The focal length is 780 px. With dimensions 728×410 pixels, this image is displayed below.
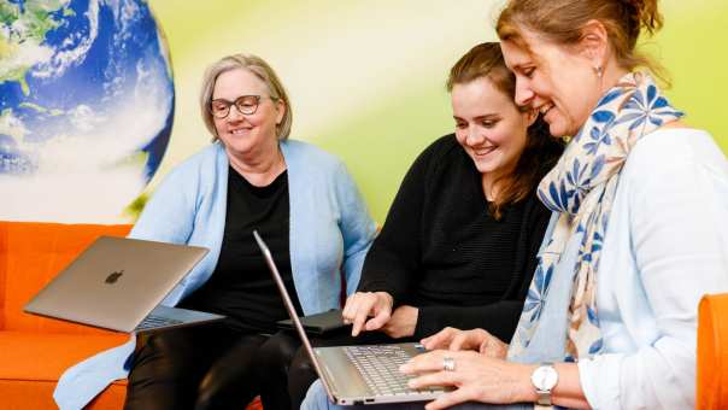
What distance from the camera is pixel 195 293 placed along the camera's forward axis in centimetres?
231

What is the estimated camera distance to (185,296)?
7.42ft

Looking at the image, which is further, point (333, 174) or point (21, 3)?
point (21, 3)

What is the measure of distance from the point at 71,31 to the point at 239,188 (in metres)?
1.11

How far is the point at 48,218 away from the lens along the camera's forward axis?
3074mm

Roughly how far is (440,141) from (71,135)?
1.62 m

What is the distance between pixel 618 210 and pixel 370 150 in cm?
168

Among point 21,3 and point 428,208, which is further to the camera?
point 21,3

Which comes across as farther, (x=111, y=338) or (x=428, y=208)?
(x=111, y=338)

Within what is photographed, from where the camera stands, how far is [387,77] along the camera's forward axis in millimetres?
2803

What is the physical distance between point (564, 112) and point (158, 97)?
6.35ft

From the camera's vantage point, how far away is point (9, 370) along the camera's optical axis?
7.20 feet

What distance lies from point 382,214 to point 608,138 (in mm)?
1637

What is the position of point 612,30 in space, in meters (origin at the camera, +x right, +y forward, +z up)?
(0.42, 1.33, 0.30)

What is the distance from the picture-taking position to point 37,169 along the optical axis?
9.94 ft

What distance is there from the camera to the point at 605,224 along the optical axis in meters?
1.25

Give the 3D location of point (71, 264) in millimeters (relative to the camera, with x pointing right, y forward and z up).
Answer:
(-756, 2027, -154)

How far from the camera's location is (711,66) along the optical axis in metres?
2.56

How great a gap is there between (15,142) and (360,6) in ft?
4.69

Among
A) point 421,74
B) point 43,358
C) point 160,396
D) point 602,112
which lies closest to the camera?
point 602,112

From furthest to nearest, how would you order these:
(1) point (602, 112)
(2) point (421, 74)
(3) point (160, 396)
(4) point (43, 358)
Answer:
1. (2) point (421, 74)
2. (4) point (43, 358)
3. (3) point (160, 396)
4. (1) point (602, 112)

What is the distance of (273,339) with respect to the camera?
6.74ft

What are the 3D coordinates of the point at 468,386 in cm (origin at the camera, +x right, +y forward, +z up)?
(16, 119, -27)
